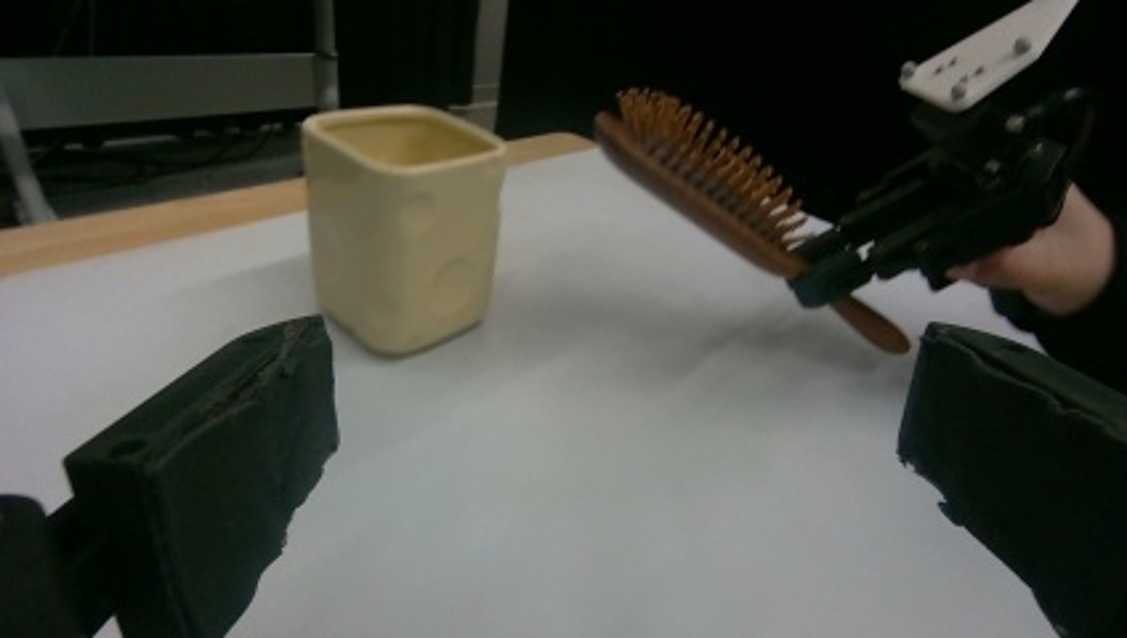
Which of the hairbrush or the cup sits with a smaller gap to the image's lower border?
1. the cup
2. the hairbrush
1
In OpenGL-style texture coordinates with v = 0 at the bottom of the image, which has the greater v, the cup or the hairbrush?
1. the cup
2. the hairbrush
2
If this photo were mirrored horizontally, which would appear on the left, the hairbrush or the cup?
1. the cup
2. the hairbrush
2
If you cut the photo vertically between the cup and the hairbrush, would the hairbrush be on the right-hand piece?
1. yes
2. no
1
